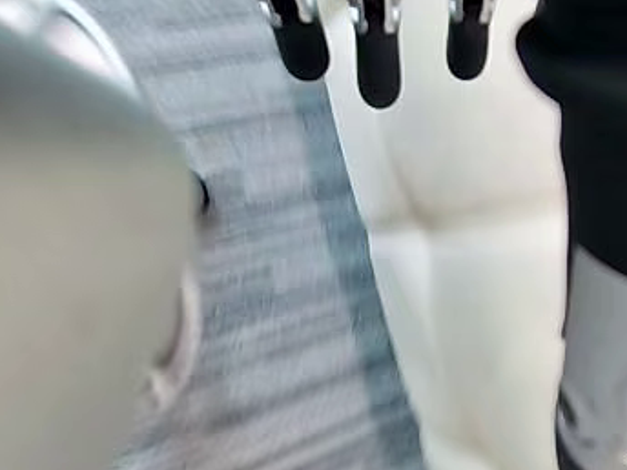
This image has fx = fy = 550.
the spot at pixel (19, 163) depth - 0.153 m
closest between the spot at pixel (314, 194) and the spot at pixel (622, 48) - the spot at pixel (622, 48)
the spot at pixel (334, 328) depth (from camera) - 0.617 m
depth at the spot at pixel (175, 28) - 0.588 m
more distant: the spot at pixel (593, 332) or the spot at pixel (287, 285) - the spot at pixel (287, 285)
